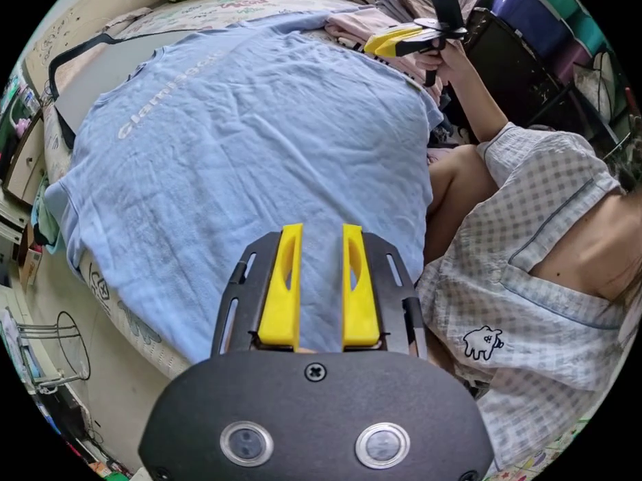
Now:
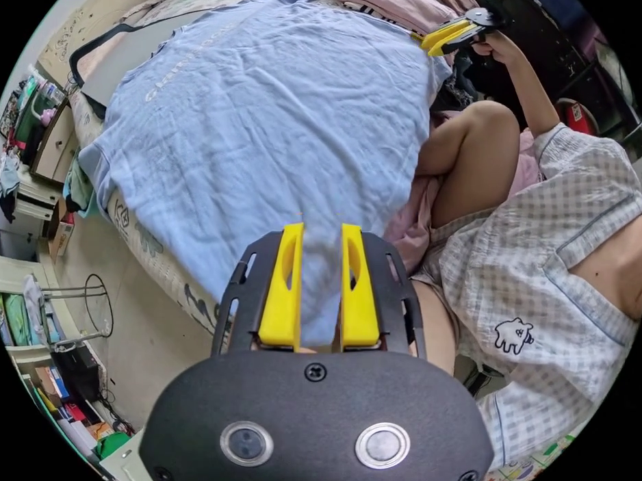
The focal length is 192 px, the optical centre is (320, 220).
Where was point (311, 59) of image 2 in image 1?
[316, 108]
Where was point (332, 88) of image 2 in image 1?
[344, 149]
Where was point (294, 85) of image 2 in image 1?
[301, 143]
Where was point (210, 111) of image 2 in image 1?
[201, 169]
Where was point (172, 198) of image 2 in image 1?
[164, 281]
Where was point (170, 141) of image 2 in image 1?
[152, 203]
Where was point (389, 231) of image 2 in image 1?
hidden
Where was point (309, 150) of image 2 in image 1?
[329, 230]
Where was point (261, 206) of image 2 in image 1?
hidden
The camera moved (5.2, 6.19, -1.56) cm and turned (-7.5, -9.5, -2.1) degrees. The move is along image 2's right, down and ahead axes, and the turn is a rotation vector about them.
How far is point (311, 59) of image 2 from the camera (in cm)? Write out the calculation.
Same point in image 1: (316, 108)
Lens distortion: too large to triangulate
Depth: about 23.2 cm
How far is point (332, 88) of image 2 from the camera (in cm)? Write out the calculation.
Same point in image 1: (344, 149)
Lens distortion: too large to triangulate
Depth: about 22.0 cm
